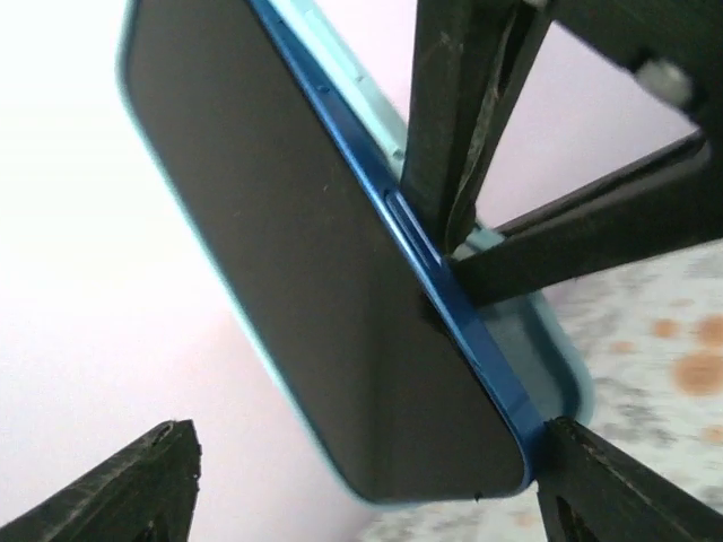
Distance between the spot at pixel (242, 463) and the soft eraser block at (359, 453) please No soft eraser block visible
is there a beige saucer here No
Estimate the real-world distance between the raised phone at (303, 260) and the spot at pixel (327, 46). 4.7 cm
